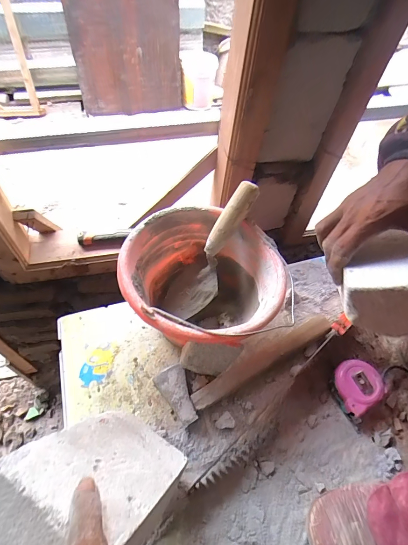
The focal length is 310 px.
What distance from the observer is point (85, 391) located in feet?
1.617

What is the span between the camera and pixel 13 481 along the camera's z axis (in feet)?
0.849

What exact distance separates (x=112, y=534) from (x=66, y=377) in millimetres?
296

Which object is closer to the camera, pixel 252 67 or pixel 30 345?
pixel 252 67

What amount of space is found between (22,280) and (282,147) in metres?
0.604

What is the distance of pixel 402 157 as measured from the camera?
320 mm

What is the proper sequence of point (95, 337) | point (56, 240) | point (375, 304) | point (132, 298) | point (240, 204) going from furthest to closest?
point (56, 240), point (95, 337), point (240, 204), point (132, 298), point (375, 304)

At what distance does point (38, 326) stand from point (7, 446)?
58.7 cm

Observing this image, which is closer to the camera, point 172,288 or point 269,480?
point 269,480

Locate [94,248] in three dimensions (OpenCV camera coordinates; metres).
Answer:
(-0.243, -0.053, 0.675)

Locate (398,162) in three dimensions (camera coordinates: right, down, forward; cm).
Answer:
(20.3, -11.5, 31.8)

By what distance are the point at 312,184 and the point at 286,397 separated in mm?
416

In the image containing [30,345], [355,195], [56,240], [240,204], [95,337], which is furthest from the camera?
[30,345]

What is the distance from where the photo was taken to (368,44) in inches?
16.81

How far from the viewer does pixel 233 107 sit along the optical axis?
0.481 metres

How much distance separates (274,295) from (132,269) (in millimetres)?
217

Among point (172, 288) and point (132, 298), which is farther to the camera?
point (172, 288)

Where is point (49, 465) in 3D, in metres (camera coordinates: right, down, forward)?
(-0.145, 0.180, 0.286)

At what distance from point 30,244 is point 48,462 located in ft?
1.648

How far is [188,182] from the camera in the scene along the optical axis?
25.13 inches

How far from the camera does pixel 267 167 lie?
590 millimetres

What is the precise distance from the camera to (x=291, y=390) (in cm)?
51.5

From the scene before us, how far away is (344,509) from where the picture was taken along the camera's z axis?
40.1cm
